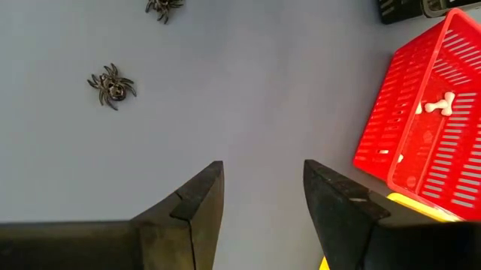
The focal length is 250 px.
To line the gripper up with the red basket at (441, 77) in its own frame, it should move 20.0 centimetres to the right and 2.3 centimetres up.
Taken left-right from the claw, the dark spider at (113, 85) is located 10.5 centimetres to the left.
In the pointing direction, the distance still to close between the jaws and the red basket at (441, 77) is 16.3 centimetres.
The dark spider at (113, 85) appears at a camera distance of 18.0 centimetres.
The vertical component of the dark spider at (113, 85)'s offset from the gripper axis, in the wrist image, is 2.7 centimetres up.
